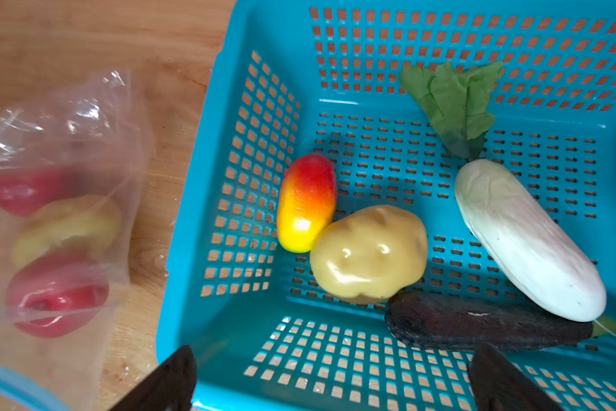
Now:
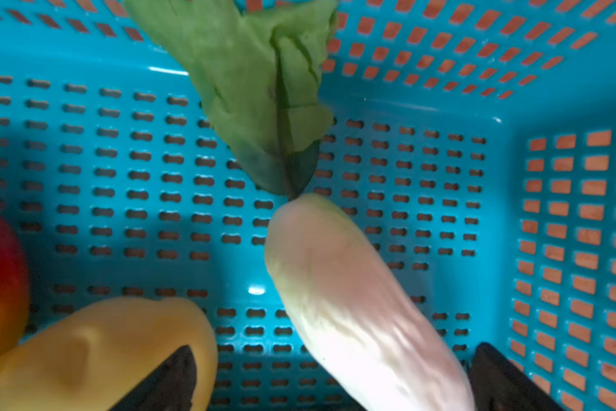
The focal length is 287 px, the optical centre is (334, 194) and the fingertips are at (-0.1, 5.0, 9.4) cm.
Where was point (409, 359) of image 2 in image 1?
[554, 240]
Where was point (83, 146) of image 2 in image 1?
[355, 143]
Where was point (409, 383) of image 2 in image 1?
[555, 251]
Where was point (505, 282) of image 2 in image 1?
out of view
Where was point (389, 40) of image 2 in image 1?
[526, 80]
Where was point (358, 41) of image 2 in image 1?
[508, 82]
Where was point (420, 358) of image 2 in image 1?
[562, 242]
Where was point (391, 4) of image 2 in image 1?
[530, 61]
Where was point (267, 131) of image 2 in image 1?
[461, 125]
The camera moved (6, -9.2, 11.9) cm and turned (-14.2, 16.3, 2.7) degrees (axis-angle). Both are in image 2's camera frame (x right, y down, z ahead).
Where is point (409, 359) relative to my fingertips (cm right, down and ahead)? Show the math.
Match in image 1: (554, 240)
Lens distortion: small
Without the rotation = (554, 240) rotated by (14.2, -16.3, -2.7) degrees = (444, 159)
Parallax in y = 159 − 359 = -200 px
Pixels from centre = 159 − 194 = -35 px
Depth = (focal length × move down − pixels from centre × move ahead) / parallax = (287 × (-9.2) − (-35) × 11.9) / (-200) = (-2640.4 − (-416.5)) / (-200) = -2223.9 / (-200) = 11.1 cm
Right of the camera ≈ 2.9 cm
Down from the camera ≈ 6.0 cm
Offset = (right, down, depth) − fingertips = (2.9, 6.0, 11.1) − (-0.1, 5.0, 9.4) = (3.0, 1.0, 1.7) cm
Would closing now pinch that exact spot? maybe
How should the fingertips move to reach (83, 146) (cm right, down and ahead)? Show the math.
Match in image 1: (355, 143)
Lens distortion: small
Without the rotation = (355, 143) rotated by (14.2, -16.3, -2.7) degrees = (266, 63)
Parallax in x = 266 − 83 = 183 px
Pixels from centre = 266 − 334 = -68 px
Depth = (focal length × move right − pixels from centre × move ahead) / parallax = (287 × 6 − (-68) × 11.9) / 183 = (1722 − (-809.2)) / 183 = 2531.2 / 183 = 13.8 cm
Right of the camera ≈ -12.1 cm
Down from the camera ≈ -2.1 cm
Offset = (right, down, depth) − fingertips = (-12.1, -2.1, 13.8) − (-0.1, 5.0, 9.4) = (-12.0, -7.1, 4.4) cm
Would closing now pinch that exact spot? no
